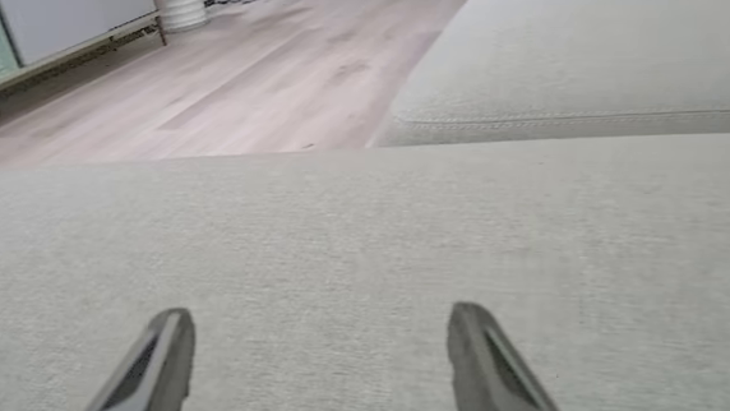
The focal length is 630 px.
The camera is separated from the spot at <600, 326> by 23.9 centimetres.
The estimated distance from the spot at <115, 50> to the spot at <444, 8> is 167.6 centimetres.
Of the spot at <236, 144> and the spot at <290, 286>, the one sitting further away is the spot at <236, 144>.
The photo places the spot at <115, 50> at a depth of 324.6 centimetres.
The estimated depth of the spot at <646, 175> from the camera is 35.2 centimetres.
The depth of the spot at <646, 295> is 25.2 centimetres.
